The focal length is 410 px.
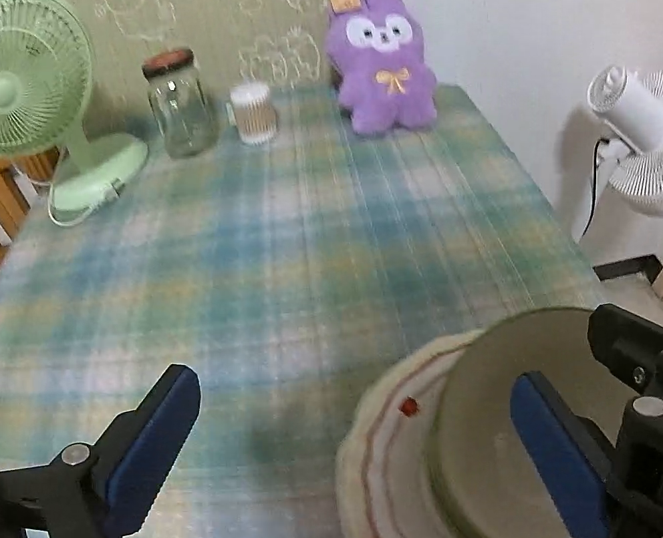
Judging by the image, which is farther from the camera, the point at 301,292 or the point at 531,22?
the point at 531,22

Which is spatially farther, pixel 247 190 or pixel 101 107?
pixel 101 107

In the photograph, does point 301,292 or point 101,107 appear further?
point 101,107

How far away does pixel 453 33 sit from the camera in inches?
21.84

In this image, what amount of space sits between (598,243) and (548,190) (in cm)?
36.7

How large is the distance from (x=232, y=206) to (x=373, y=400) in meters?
0.287

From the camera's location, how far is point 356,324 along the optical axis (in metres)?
0.334

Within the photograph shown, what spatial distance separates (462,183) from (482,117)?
175 millimetres

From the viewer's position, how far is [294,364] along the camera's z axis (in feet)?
1.034

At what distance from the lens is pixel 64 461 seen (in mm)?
66

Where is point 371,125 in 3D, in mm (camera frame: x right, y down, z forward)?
(50, -185, 506)

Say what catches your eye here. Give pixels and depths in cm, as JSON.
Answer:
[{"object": "bowl", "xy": [496, 444], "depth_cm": 14.3}, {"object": "plate", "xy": [402, 464], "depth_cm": 21.3}]

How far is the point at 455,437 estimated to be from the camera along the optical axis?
0.144 metres

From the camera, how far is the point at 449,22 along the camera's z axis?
1.776 ft

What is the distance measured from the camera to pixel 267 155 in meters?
0.510

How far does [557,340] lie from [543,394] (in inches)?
3.69

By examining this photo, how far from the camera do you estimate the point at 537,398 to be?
0.094 m

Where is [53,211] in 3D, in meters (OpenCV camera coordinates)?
(-0.399, -0.077, 0.488)
